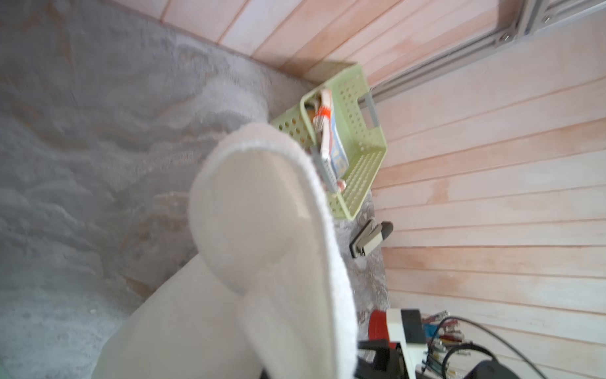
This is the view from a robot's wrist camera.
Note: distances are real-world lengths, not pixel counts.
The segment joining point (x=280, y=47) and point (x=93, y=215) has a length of 344 mm.
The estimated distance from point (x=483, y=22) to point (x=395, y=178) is 379 mm.
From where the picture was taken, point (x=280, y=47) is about 383 mm away.
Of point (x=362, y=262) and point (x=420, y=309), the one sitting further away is point (x=420, y=309).
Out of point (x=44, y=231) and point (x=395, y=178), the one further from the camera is point (x=395, y=178).
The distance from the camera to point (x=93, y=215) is 198 mm.
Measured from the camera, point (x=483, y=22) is 460 mm away.
